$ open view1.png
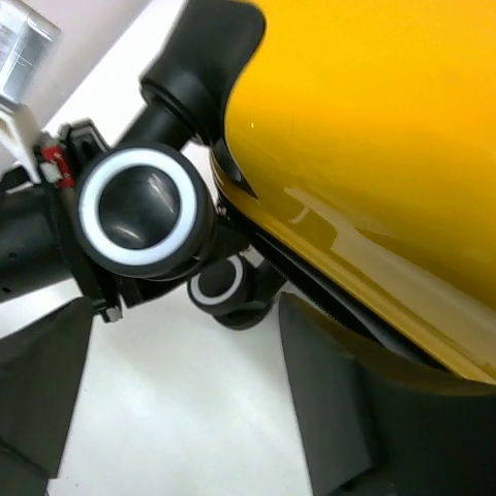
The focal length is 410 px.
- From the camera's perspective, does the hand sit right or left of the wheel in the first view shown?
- Right.
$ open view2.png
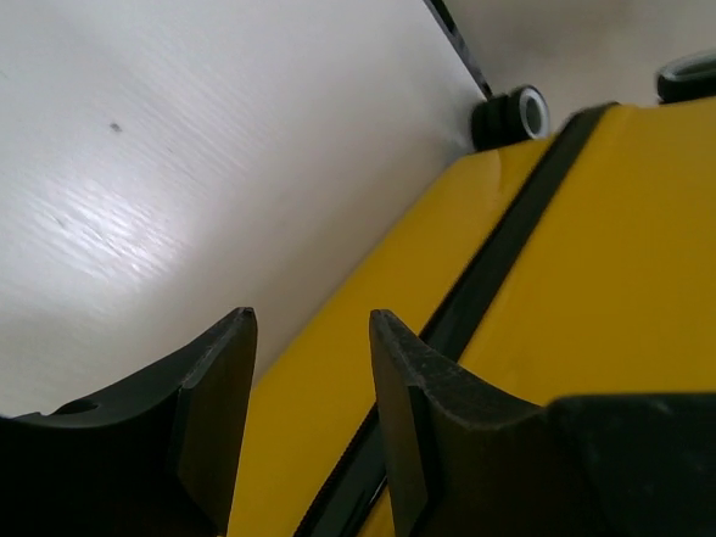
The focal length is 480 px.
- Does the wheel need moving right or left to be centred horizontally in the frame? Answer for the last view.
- Left.
